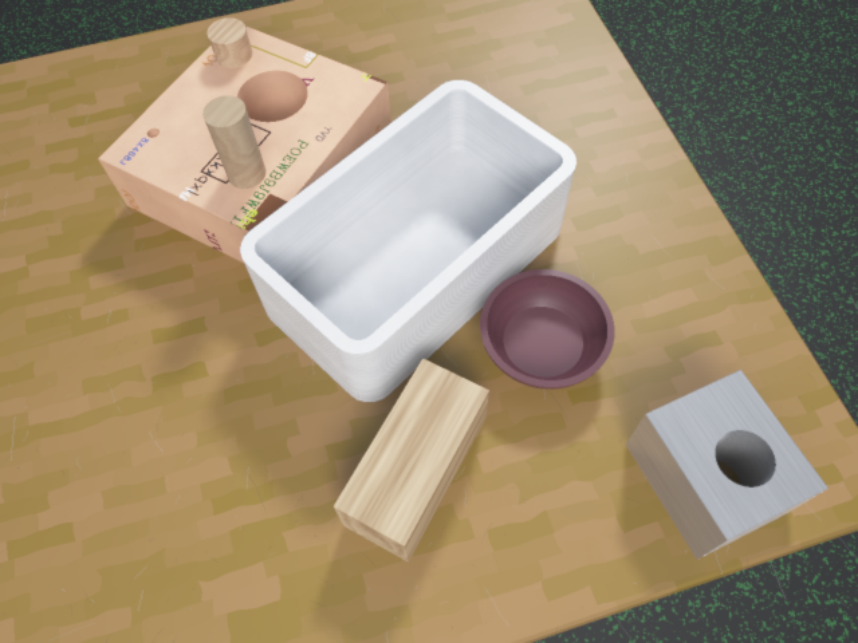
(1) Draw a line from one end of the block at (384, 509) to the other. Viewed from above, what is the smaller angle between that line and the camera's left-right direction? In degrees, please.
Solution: about 61 degrees
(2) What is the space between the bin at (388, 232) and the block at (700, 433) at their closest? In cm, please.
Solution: about 12.8 centimeters
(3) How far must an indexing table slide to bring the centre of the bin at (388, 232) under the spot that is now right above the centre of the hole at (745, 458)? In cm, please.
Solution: about 23.8 centimeters
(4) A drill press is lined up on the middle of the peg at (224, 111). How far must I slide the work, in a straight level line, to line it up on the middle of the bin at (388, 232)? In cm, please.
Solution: about 11.9 centimeters
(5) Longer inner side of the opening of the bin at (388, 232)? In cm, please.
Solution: about 18.4 centimeters
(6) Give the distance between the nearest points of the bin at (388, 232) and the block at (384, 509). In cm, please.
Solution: about 1.4 centimeters
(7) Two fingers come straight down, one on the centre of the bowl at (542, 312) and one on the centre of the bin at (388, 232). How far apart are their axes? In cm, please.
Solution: about 10.5 centimeters
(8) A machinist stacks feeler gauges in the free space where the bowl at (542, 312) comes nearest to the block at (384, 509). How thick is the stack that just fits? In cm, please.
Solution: about 2.2 centimeters
